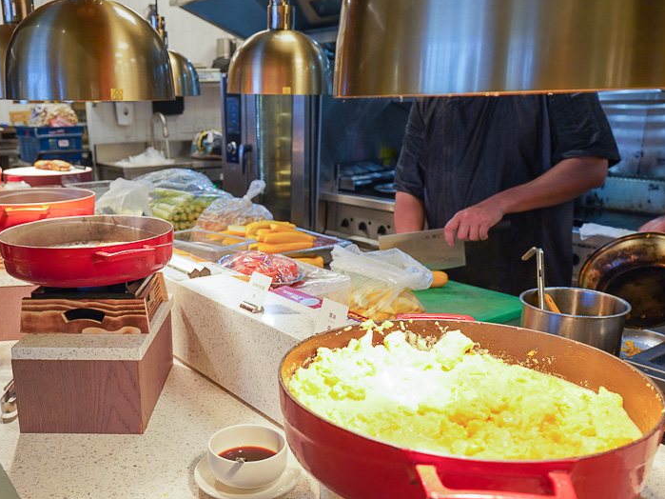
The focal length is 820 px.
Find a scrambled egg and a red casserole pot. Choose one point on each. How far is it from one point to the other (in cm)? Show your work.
Scrambled egg: pixel (459, 400), depth ≈ 80.7 cm
Red casserole pot: pixel (471, 477), depth ≈ 65.7 cm
Gap across the image ≈ 5.0 cm
Depth gap = 80.7 − 65.7 = 15.0 cm
Distance = √(gap across the image² + depth gap²) = √(5.0² + 15.0²) = 15.8 cm
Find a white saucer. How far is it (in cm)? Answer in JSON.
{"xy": [249, 493], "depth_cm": 111.2}
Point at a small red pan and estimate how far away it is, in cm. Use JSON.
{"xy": [86, 249], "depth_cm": 124.7}
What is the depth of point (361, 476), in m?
0.70
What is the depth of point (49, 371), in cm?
126.5
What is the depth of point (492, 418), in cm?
79.1
